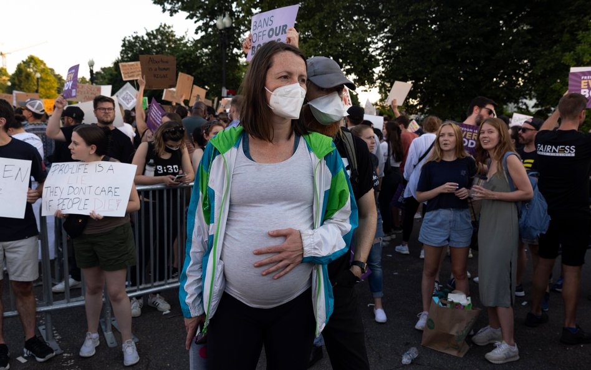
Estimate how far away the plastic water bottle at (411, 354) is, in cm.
369.5
